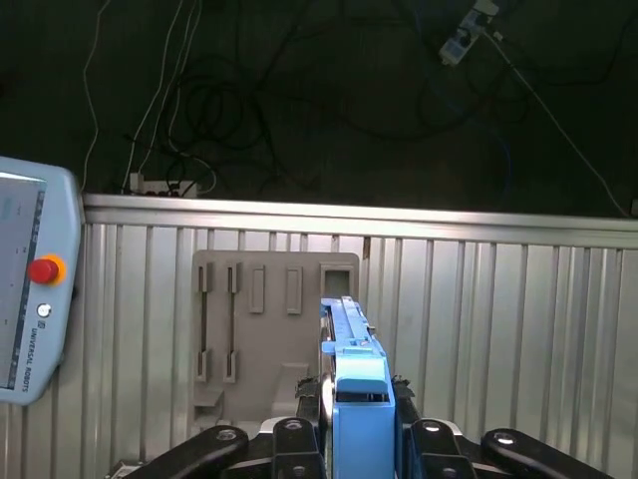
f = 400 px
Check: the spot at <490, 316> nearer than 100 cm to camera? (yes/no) yes
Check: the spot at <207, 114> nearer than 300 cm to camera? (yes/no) yes
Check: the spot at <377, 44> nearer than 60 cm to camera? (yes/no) no
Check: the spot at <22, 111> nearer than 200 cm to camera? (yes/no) yes
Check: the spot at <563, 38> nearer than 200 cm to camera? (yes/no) yes
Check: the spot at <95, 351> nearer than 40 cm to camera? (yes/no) no
